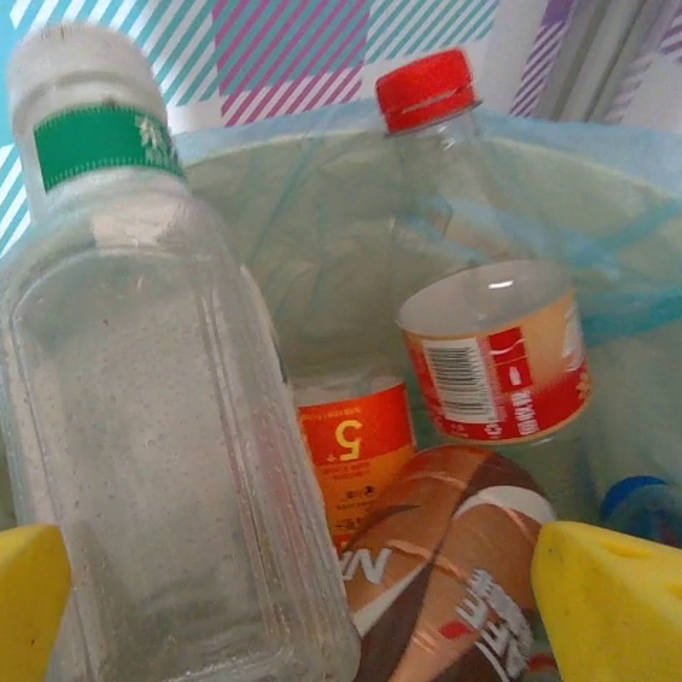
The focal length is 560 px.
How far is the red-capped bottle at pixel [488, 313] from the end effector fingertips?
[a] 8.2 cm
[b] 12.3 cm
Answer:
[b] 12.3 cm
